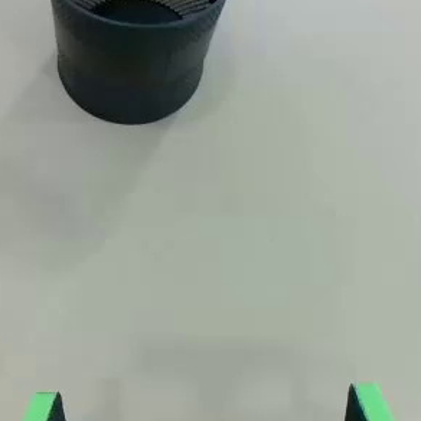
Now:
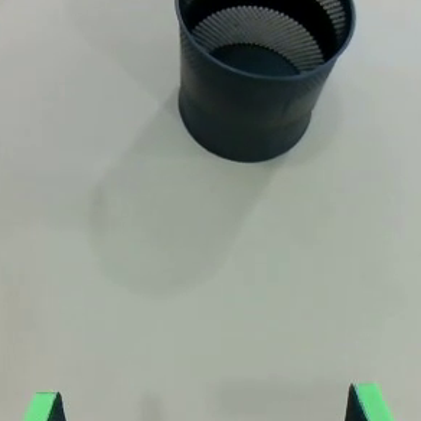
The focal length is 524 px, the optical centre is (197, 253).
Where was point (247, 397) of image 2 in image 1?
[150, 378]
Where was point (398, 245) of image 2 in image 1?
[304, 205]
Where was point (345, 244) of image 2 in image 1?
[245, 206]
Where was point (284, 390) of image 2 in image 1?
[190, 368]
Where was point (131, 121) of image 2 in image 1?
[10, 89]
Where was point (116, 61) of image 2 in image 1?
out of view
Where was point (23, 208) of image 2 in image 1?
out of view
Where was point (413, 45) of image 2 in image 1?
out of view
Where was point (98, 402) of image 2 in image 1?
out of view
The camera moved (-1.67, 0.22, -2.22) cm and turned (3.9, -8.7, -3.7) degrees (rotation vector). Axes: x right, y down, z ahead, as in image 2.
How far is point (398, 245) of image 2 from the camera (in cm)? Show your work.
Match in image 1: (304, 205)
Lens distortion: too large to triangulate
Depth ≈ 29.7 cm
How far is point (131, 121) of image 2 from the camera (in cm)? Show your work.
Match in image 1: (10, 89)
Lens distortion: too large to triangulate
Depth ≈ 31.1 cm
